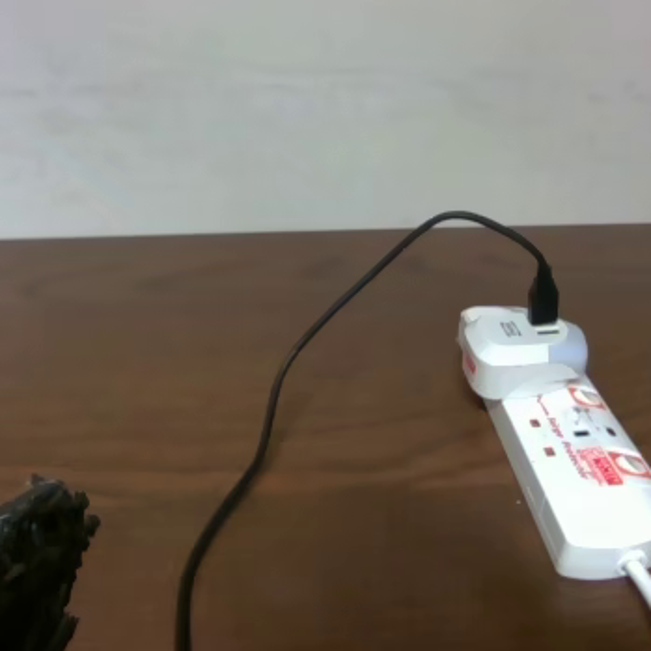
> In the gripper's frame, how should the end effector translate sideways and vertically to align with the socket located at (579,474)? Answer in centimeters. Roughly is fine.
10 right / 13 down
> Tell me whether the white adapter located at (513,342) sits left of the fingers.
nope
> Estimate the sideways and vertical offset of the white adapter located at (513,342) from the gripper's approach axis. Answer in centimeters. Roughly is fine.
8 right / 9 down
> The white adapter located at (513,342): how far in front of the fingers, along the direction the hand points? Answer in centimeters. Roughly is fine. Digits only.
24
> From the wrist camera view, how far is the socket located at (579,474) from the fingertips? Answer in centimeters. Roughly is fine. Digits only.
23
